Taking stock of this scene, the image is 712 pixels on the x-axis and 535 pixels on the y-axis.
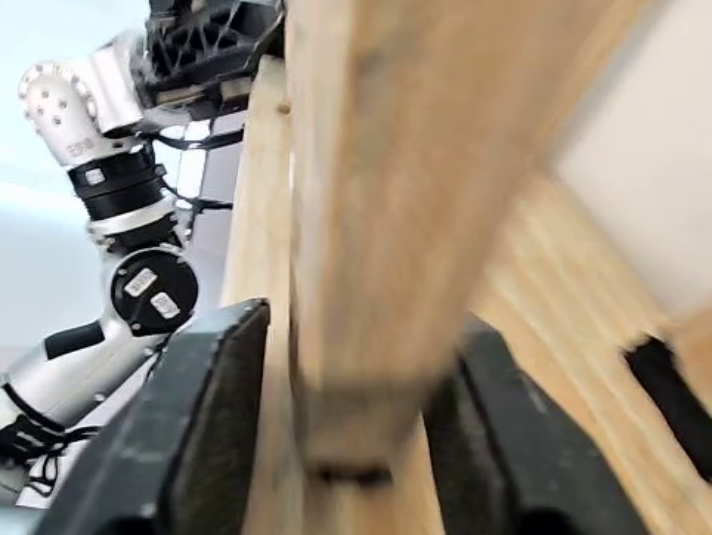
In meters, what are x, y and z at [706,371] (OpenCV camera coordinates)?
(0.109, 0.033, 0.144)

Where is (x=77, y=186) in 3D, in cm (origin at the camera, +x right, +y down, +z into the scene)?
(-19.6, -5.7, 31.0)

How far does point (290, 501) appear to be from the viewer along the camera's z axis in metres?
0.08

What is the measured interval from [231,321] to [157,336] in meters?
0.30

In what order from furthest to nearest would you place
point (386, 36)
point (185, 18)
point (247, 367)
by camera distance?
point (185, 18) > point (247, 367) > point (386, 36)

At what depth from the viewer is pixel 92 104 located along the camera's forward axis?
29.4cm

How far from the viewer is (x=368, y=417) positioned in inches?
2.92

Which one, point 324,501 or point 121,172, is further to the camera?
point 121,172

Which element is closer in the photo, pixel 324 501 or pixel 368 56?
pixel 368 56

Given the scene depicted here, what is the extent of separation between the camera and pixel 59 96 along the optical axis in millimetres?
288

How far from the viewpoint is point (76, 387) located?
322 millimetres

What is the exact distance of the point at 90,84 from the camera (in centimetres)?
29.0

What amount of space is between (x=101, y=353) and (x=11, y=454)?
0.10 meters

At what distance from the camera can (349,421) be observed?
0.246 ft

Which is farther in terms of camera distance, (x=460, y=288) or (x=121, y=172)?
(x=121, y=172)

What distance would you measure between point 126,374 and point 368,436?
0.32 m

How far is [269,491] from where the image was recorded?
0.08 m

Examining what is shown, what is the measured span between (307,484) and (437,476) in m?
0.03

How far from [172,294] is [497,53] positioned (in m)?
0.34

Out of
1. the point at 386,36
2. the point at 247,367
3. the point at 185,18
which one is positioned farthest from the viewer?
the point at 185,18

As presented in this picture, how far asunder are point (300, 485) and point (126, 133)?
0.977 ft

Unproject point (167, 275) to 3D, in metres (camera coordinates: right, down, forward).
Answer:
(-0.146, 0.006, 0.340)

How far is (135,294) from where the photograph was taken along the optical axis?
328mm
